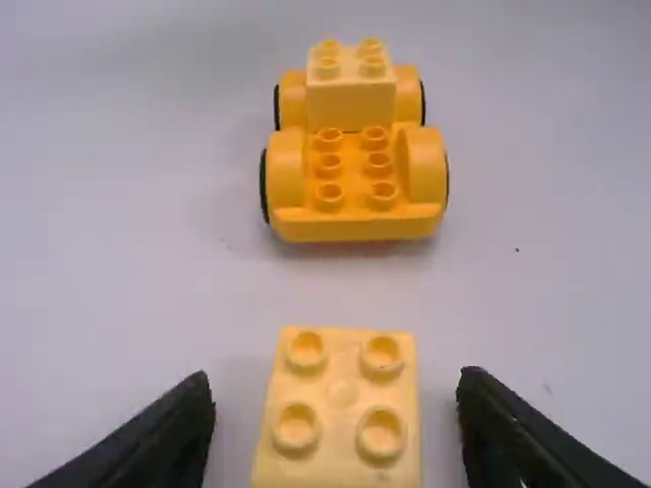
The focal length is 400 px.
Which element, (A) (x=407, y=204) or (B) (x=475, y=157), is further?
(B) (x=475, y=157)

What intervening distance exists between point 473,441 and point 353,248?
0.07 meters

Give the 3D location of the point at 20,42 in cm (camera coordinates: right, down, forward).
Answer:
(-22.3, -14.6, 28.1)

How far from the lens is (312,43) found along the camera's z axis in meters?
0.26

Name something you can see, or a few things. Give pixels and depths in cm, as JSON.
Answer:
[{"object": "paler yellow brick", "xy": [351, 102], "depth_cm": 13.8}]

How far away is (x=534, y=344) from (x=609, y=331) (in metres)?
0.02

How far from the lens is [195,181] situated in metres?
0.17

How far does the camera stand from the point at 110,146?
0.612ft

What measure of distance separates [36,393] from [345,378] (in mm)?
87

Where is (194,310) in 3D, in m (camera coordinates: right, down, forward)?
(-0.043, 0.020, 0.124)

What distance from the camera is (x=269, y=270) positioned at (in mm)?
133

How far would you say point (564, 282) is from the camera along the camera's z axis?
0.13 meters

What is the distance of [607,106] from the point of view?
0.20m

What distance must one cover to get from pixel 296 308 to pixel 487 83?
173 millimetres

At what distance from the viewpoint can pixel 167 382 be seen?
0.355 feet

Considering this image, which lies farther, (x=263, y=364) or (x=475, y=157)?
(x=475, y=157)

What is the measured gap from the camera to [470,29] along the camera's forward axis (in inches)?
10.59

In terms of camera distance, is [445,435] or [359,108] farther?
[359,108]
